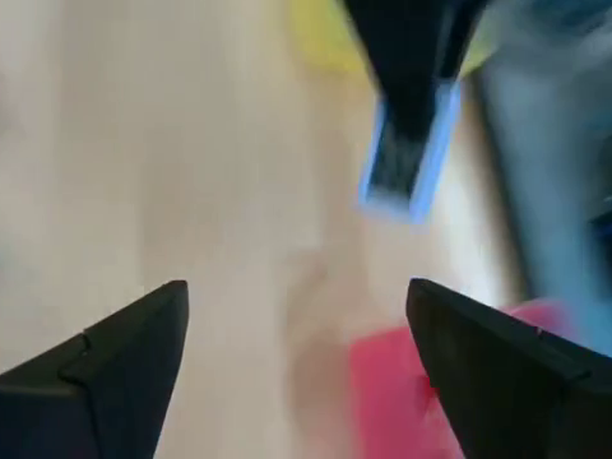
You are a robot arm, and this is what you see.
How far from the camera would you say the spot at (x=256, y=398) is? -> 25.7 cm
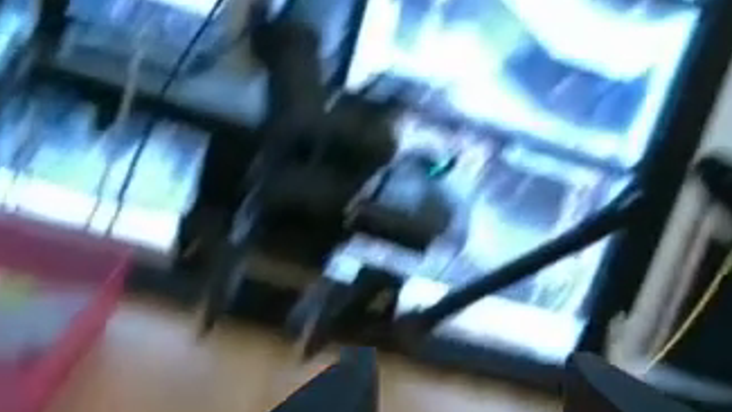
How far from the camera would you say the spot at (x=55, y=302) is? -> 60.7 cm
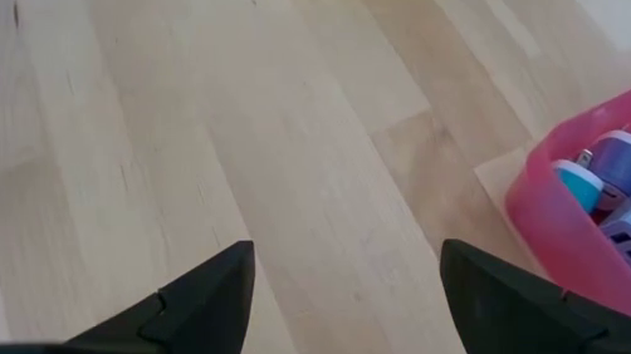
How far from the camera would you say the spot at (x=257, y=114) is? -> 27.0 cm
